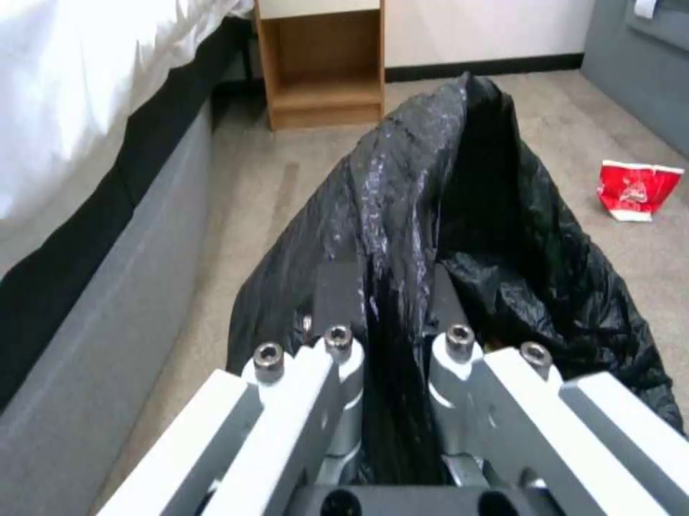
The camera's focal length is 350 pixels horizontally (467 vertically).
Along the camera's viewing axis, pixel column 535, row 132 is 1.09 m out.
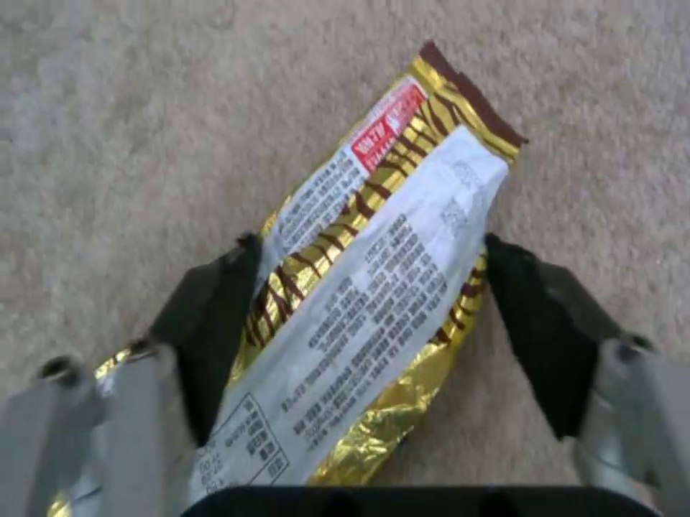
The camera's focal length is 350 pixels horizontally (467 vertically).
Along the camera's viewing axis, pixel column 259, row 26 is 0.12 m out.
